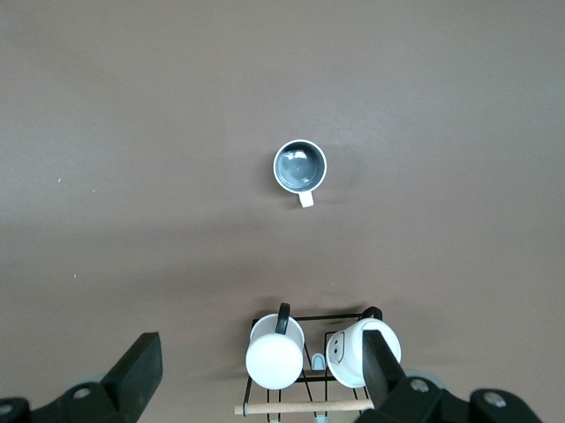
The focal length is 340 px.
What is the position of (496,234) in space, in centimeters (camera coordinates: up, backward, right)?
(-4.1, -62.9, 39.3)

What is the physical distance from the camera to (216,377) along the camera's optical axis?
2.238 feet

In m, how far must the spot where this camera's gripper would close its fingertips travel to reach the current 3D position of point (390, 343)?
0.40

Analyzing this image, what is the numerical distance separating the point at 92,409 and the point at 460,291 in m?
0.68

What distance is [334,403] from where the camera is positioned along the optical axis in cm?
50.8

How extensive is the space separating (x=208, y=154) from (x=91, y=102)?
0.757ft

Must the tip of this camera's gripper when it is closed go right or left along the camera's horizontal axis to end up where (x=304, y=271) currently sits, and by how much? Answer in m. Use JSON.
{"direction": "right", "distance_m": 0.047}

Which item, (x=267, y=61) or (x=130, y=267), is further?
(x=130, y=267)

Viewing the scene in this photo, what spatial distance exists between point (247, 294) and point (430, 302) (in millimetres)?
350

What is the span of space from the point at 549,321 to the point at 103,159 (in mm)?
896

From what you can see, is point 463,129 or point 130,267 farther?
point 130,267

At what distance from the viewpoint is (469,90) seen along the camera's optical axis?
0.59 metres

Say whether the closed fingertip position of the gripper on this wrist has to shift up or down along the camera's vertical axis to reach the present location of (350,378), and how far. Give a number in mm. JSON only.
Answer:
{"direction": "down", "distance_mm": 198}

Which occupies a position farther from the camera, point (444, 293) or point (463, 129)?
point (444, 293)

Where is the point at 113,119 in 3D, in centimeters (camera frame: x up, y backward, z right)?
(16.9, -61.4, -31.0)

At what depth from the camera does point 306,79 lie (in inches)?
23.52

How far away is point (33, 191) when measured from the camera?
636 millimetres

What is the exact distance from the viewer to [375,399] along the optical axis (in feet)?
0.41

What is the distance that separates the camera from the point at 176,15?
0.59 metres

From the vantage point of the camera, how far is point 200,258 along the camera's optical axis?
648 millimetres

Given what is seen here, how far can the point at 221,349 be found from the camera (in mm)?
673

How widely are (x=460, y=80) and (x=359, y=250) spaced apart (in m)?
0.35

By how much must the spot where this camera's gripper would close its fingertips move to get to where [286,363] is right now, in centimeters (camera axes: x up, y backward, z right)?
(-16.6, -34.5, 1.3)

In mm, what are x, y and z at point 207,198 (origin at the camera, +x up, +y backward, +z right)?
(26, -631, -142)

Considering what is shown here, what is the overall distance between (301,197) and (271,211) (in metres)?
0.09
